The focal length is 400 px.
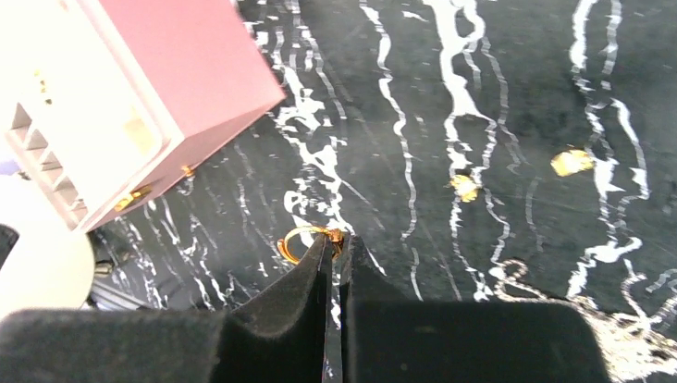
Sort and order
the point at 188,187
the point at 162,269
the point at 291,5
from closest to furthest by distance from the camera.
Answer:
the point at 291,5 → the point at 188,187 → the point at 162,269

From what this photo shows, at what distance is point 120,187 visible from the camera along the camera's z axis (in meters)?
0.263

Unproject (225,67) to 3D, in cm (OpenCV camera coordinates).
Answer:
(-6.3, -7.0, 22.8)

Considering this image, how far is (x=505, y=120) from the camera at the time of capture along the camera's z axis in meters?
0.181

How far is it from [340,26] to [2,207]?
511 mm

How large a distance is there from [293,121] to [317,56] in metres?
0.048

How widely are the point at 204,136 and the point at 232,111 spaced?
0.070 feet

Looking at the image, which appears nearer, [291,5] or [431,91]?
[431,91]

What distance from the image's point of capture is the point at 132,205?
13.04 inches

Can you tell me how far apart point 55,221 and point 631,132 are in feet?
2.063

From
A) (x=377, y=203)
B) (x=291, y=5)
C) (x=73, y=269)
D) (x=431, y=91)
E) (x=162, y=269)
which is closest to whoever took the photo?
(x=431, y=91)

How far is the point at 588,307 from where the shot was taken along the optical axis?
195 mm

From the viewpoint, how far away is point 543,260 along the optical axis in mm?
200

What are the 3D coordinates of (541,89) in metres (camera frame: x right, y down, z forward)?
(0.086, -0.044, 0.166)

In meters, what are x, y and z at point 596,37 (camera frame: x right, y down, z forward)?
(0.098, -0.059, 0.147)

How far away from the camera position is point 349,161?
0.811 ft

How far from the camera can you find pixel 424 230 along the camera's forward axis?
23.7cm

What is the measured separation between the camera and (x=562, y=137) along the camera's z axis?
169mm

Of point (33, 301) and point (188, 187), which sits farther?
point (33, 301)

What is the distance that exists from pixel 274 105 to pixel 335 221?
8.8cm

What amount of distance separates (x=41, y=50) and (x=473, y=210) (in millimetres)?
272

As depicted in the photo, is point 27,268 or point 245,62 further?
point 27,268

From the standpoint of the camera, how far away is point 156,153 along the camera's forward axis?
208mm
